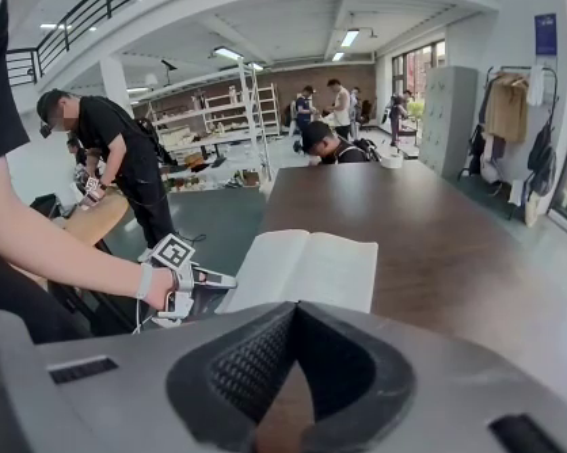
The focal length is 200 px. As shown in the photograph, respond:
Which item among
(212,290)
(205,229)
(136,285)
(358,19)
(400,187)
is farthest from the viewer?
(358,19)

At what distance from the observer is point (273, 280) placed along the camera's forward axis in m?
0.434

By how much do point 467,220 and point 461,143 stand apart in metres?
2.936

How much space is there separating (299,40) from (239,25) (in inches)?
71.85

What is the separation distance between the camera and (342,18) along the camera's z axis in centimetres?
231.8

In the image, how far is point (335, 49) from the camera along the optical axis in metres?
4.174

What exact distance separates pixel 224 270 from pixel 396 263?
1.415 metres

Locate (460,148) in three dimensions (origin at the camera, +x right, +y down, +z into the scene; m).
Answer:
(2.649, -1.123, 2.321)

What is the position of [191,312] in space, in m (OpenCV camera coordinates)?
(-0.194, 0.185, 0.409)

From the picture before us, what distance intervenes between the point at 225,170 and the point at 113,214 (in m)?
2.015

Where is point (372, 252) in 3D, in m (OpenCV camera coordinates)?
(0.207, 0.064, 0.456)

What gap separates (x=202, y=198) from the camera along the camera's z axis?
2902 mm

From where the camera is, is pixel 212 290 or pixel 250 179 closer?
pixel 212 290

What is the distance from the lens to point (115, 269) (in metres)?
0.304

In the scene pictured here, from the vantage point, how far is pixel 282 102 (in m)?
5.401

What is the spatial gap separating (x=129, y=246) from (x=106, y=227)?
1.505m

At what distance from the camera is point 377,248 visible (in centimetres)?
51.0

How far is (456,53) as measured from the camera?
76.35 inches

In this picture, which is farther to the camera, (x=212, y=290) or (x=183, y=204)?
(x=183, y=204)

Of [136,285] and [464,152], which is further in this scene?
[464,152]

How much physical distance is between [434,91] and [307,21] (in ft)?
8.812

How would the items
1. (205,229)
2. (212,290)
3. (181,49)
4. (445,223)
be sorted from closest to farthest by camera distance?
1. (212,290)
2. (445,223)
3. (205,229)
4. (181,49)

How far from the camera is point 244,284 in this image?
1.474 feet
